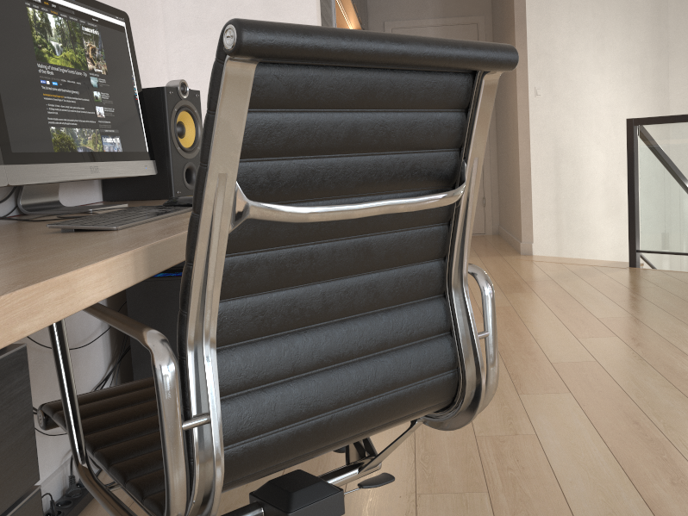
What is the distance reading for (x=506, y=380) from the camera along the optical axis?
280 centimetres

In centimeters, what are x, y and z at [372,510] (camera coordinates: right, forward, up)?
(7, 185, -61)

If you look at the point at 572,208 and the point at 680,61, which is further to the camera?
the point at 680,61

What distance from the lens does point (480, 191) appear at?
7.49 meters

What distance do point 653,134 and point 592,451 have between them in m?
3.36

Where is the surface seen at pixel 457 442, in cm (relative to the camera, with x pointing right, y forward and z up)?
(33, 224, -54)

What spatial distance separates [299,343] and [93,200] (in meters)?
1.47

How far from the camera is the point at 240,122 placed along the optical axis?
32.5 inches

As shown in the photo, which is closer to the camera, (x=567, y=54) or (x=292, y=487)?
(x=292, y=487)

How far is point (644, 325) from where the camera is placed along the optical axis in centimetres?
349

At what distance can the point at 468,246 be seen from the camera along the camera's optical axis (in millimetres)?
1173

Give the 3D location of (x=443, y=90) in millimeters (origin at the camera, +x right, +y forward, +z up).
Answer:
(136, 1030, 229)

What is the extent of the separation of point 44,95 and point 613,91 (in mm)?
5832

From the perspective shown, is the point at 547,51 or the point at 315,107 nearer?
the point at 315,107

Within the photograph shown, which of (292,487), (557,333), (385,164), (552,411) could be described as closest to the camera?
(385,164)

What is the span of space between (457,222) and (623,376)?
1.90 m

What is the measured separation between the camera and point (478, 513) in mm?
1799

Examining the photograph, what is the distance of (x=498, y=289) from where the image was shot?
4.62m

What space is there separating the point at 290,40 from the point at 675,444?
71.3 inches

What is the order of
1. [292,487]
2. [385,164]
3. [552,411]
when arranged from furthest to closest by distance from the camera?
[552,411]
[292,487]
[385,164]

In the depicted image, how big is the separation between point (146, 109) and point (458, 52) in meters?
1.48

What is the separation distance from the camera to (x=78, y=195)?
85.6 inches

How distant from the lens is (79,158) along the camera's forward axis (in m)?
1.81
